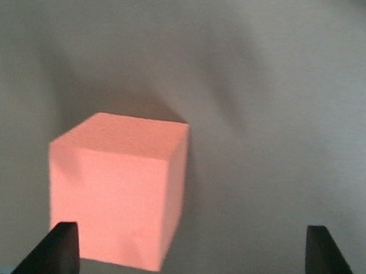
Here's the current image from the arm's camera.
Which way and how far, horizontally and vertically, to line the fingers up with the orange block at <120, 189> (cm)? To point right at the orange block at <120, 189>, I need to shift 3.7 cm left and 1.6 cm up.
How far off is the orange block at <120, 189> from whoever took this picture (cm)? From where the picture was taken, the orange block at <120, 189> is about 18.9 cm away.
